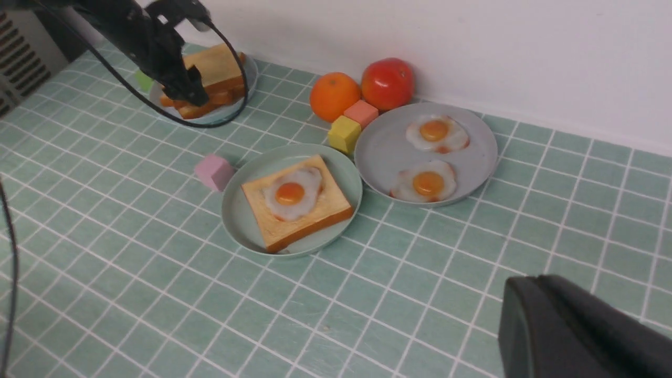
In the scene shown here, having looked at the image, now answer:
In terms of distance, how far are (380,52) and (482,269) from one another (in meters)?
0.351

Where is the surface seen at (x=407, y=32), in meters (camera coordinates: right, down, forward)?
(0.083, -0.224, 0.645)

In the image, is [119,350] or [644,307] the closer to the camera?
[644,307]

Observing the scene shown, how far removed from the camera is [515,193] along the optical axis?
58.8cm

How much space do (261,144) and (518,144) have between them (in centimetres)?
37.0

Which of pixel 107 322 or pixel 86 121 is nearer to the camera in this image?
pixel 107 322

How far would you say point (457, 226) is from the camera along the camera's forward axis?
0.572 metres

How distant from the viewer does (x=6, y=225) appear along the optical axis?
698 mm

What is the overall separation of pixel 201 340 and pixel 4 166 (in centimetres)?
53.2

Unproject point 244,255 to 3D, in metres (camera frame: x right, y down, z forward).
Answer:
(-0.128, 0.074, 0.600)

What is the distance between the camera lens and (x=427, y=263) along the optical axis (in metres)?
0.548

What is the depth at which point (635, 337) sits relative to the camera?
8.4 cm

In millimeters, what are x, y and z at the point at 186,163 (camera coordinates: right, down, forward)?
(-244, -52, 728)

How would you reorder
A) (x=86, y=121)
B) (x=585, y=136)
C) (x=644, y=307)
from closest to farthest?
(x=644, y=307) < (x=585, y=136) < (x=86, y=121)

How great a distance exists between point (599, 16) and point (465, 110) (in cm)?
20.6

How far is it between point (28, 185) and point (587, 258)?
0.805 meters

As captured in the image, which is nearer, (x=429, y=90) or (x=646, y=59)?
(x=646, y=59)

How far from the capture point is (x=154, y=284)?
23.46 inches

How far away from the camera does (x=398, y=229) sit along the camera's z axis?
0.584 m

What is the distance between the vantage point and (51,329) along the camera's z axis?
0.578 m

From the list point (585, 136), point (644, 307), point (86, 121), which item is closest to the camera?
point (644, 307)

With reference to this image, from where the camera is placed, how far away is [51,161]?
30.90 inches

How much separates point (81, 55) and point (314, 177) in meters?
0.693
